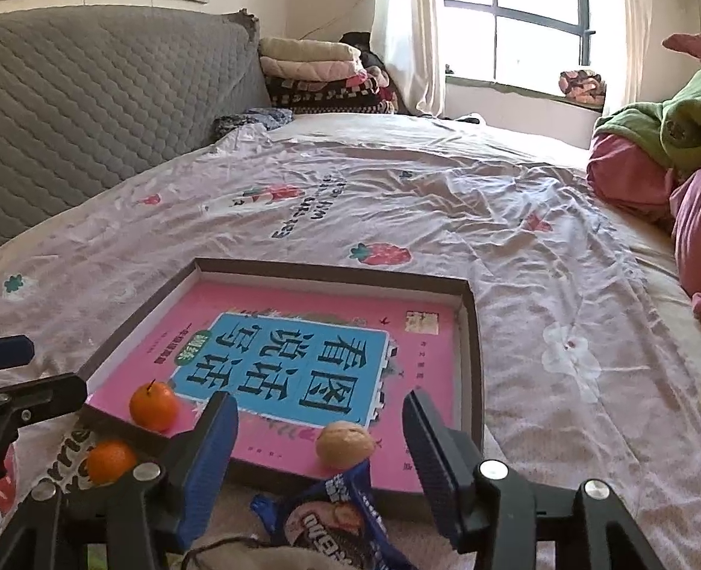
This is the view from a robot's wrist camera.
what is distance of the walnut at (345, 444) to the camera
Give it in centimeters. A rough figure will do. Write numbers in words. twenty centimetres
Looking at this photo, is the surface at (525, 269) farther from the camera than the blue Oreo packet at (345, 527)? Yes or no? yes
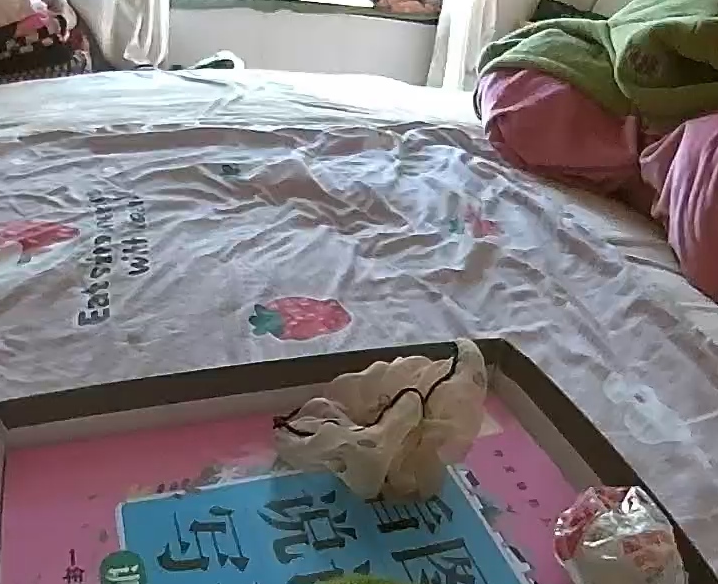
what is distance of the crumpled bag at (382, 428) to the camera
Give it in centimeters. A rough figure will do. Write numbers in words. twenty-seven centimetres
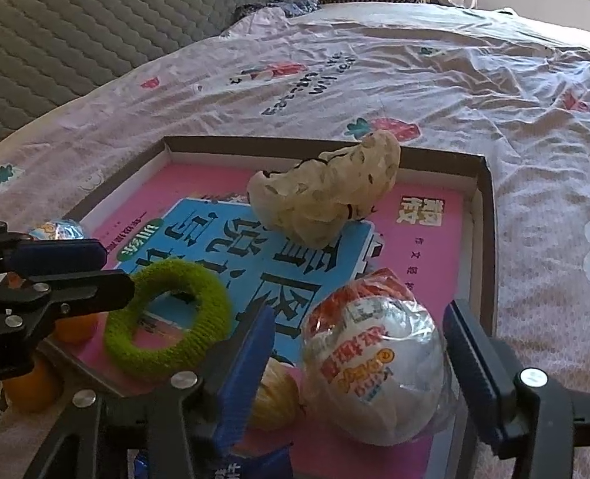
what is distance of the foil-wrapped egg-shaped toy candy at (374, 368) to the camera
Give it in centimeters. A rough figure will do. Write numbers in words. ten centimetres
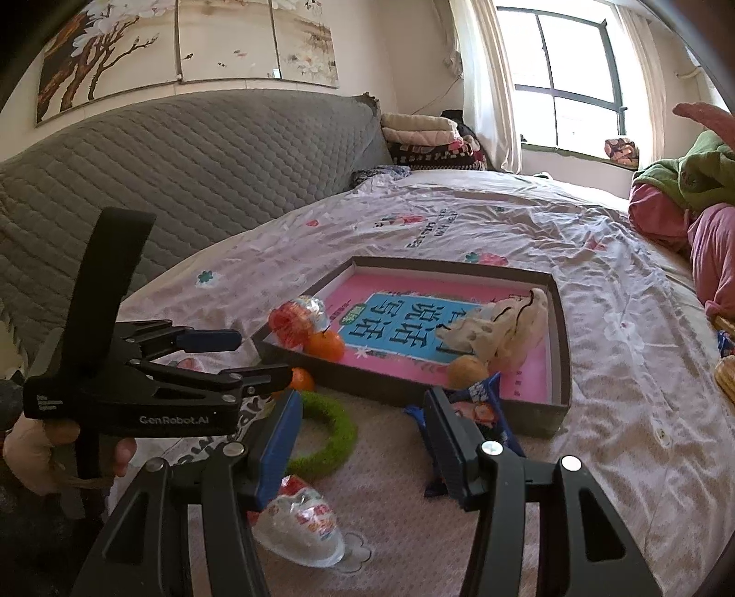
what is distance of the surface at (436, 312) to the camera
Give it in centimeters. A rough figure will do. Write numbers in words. thirty-three centimetres
